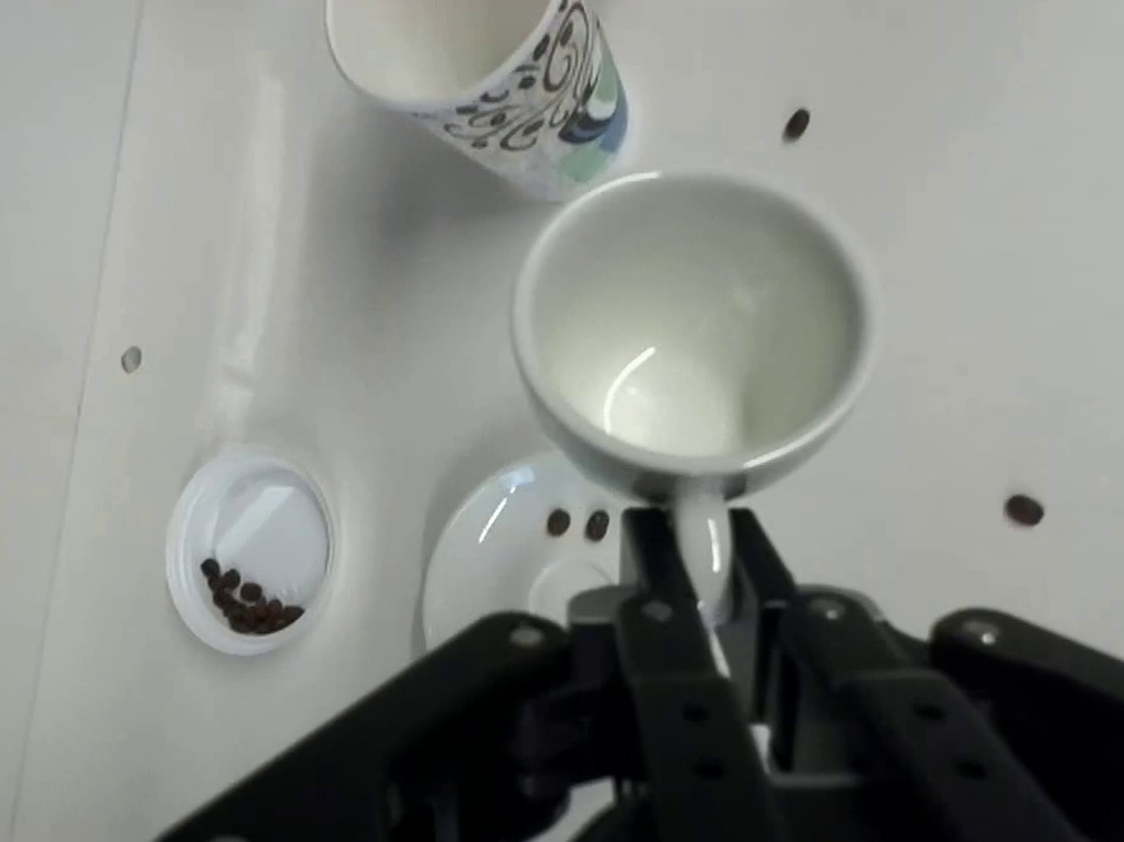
**Teleop here, how wide is the white tea cup seen at (691, 291) so I can set the jaws?
[A] 2.9 centimetres [B] 5.8 centimetres**
[B]

**Farther one, the white tea cup seen at (691, 291) or the small white lid?
[A] the white tea cup [B] the small white lid**
[B]

**the depth at the white saucer seen at (504, 569)?
[A] 92.0 centimetres [B] 38.1 centimetres [C] 143.0 centimetres [D] 59.2 centimetres**
[B]

